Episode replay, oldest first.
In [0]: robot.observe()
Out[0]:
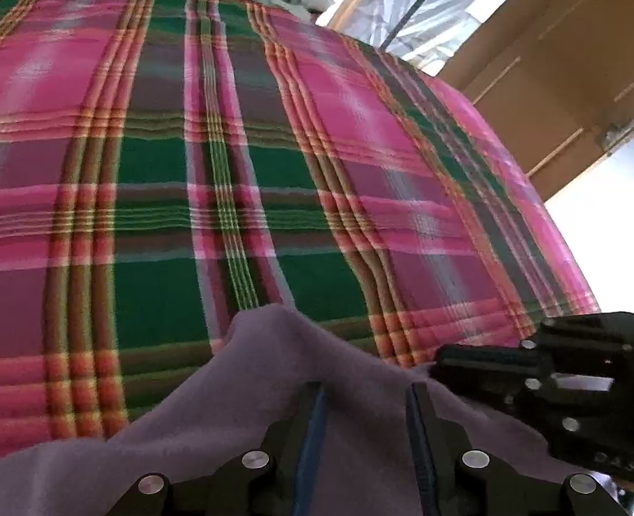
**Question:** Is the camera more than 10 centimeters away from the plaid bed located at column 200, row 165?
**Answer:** yes

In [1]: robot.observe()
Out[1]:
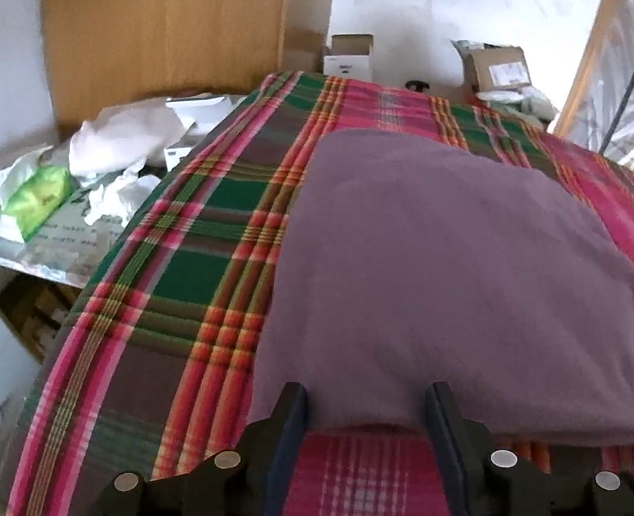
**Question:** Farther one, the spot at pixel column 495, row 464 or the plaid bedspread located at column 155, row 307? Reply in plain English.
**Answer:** Between the spot at pixel column 495, row 464 and the plaid bedspread located at column 155, row 307, the object deeper in the scene is the plaid bedspread located at column 155, row 307.

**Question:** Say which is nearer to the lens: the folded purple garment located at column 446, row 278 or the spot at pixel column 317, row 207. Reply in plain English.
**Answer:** Of the folded purple garment located at column 446, row 278 and the spot at pixel column 317, row 207, the shallower in depth is the folded purple garment located at column 446, row 278.

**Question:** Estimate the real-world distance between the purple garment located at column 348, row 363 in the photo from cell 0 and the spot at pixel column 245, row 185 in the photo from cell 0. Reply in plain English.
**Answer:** The purple garment located at column 348, row 363 in the photo from cell 0 and the spot at pixel column 245, row 185 in the photo from cell 0 sit about 11 centimeters from each other.

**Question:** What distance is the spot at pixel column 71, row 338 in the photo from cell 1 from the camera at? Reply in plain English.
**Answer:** The camera is separated from the spot at pixel column 71, row 338 in the photo from cell 1 by 15 centimeters.

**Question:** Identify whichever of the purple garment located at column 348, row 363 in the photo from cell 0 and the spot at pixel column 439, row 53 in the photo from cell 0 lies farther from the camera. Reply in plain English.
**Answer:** Of the two, the purple garment located at column 348, row 363 in the photo from cell 0 and the spot at pixel column 439, row 53 in the photo from cell 0, the farther is the spot at pixel column 439, row 53 in the photo from cell 0.

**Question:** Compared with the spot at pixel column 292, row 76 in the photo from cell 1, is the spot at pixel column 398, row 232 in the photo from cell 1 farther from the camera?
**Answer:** no

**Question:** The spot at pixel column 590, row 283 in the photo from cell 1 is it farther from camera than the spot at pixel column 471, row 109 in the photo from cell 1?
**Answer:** no

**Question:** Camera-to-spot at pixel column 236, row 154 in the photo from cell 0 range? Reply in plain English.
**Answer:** The spot at pixel column 236, row 154 in the photo from cell 0 appears at a camera distance of 19 centimeters.

